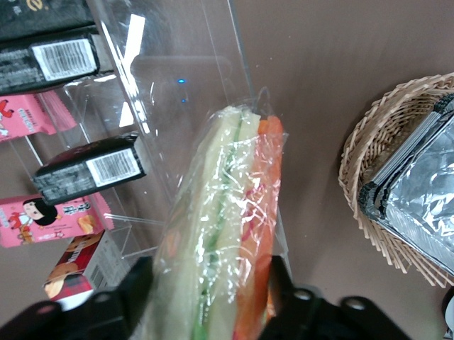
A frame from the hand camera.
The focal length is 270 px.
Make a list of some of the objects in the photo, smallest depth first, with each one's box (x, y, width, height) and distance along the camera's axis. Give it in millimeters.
- black snack package: [0, 26, 112, 70]; 161 mm
- black snack package: [32, 132, 118, 73]; 188 mm
- pink snack package: [0, 91, 76, 51]; 241 mm
- red snack box: [44, 231, 85, 79]; 270 mm
- pink snack package: [0, 193, 114, 54]; 274 mm
- wicker basket: [338, 73, 116, 215]; 280 mm
- clear plastic organizer: [10, 0, 245, 261]; 300 mm

